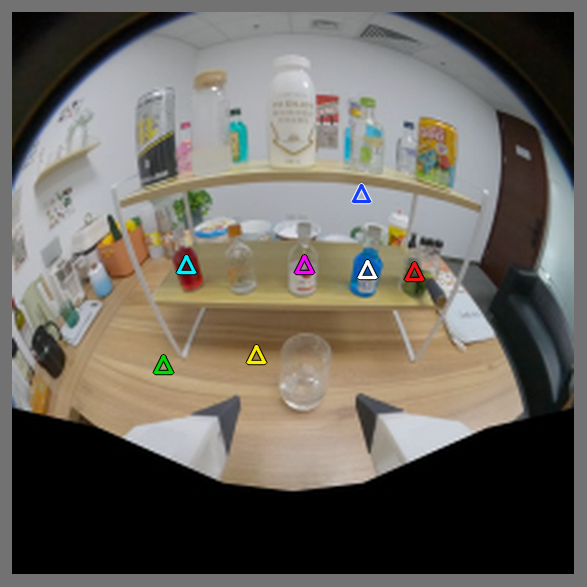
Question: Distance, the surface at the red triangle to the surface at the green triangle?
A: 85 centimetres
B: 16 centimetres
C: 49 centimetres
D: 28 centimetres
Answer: C: 49 centimetres

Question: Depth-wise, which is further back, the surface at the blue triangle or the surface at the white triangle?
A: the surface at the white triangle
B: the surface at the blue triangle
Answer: B: the surface at the blue triangle

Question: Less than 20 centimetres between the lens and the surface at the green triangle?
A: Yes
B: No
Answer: B: No

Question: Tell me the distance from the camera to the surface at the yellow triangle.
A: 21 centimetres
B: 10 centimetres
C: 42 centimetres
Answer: C: 42 centimetres

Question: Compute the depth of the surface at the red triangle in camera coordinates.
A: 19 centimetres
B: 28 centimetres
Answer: B: 28 centimetres

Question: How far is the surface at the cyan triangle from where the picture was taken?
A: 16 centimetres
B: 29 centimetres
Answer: B: 29 centimetres

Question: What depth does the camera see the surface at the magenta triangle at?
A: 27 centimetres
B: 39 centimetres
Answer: A: 27 centimetres

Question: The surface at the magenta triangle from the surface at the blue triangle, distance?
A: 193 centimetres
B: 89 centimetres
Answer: A: 193 centimetres

